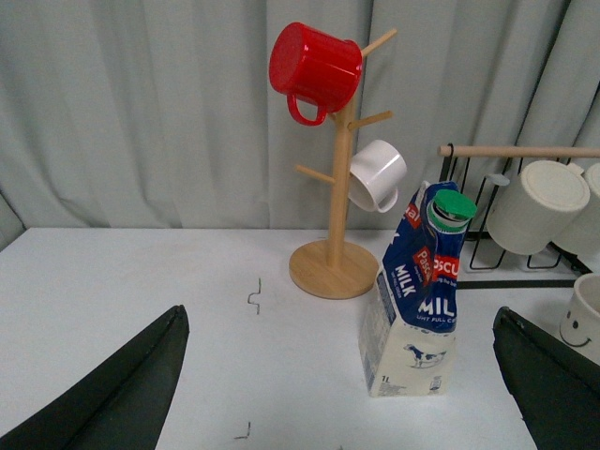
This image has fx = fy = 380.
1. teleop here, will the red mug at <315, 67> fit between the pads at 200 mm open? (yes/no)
yes
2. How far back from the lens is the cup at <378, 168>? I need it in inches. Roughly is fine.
18
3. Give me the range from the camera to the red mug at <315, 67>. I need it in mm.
346
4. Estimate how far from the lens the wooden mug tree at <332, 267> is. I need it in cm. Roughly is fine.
52
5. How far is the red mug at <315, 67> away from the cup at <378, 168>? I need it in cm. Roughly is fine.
16
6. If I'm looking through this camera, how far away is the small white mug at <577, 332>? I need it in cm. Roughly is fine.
37
